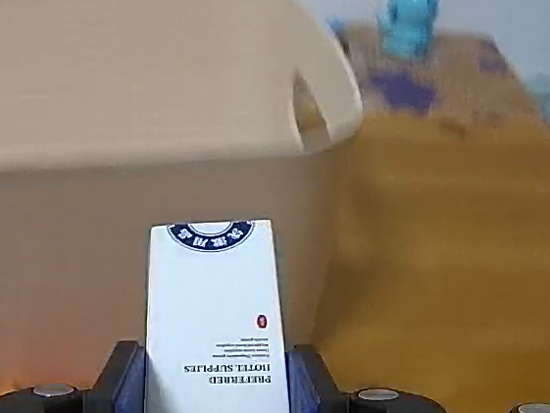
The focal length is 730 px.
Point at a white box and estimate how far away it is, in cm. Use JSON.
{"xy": [214, 312], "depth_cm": 14.9}
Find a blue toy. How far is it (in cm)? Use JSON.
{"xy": [410, 7], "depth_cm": 59.3}
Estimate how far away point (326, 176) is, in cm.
23.9
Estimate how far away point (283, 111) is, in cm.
37.6
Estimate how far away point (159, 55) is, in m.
0.405
